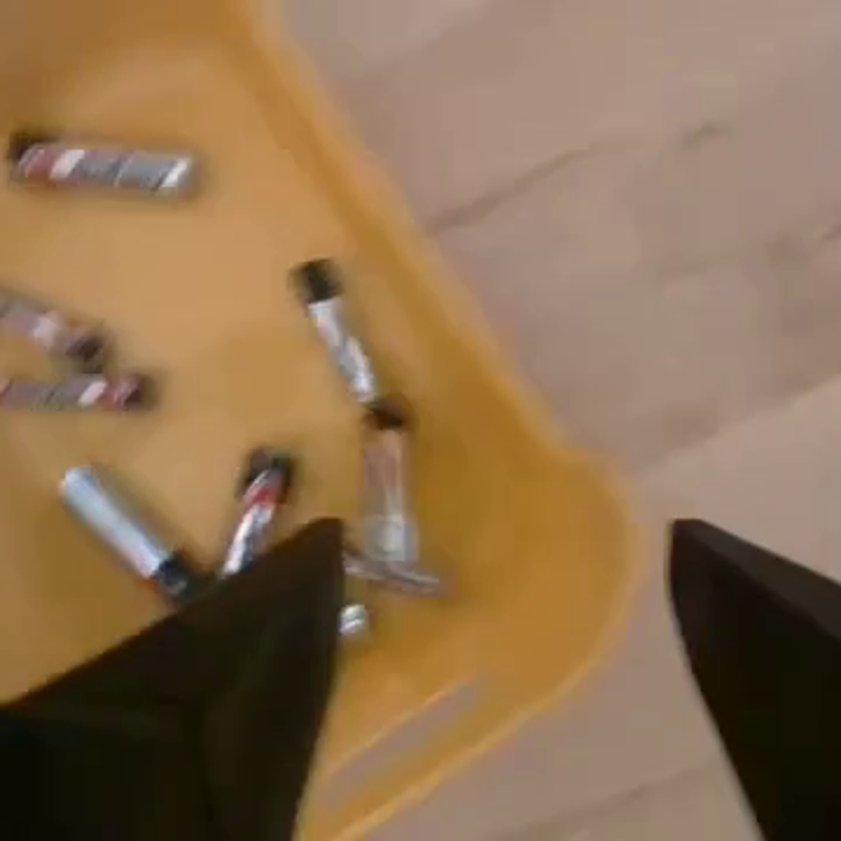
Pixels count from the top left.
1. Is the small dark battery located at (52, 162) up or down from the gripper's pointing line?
up
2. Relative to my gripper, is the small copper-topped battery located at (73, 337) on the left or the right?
left
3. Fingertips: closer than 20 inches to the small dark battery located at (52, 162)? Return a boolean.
true
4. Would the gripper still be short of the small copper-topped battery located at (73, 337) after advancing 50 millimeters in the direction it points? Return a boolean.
true
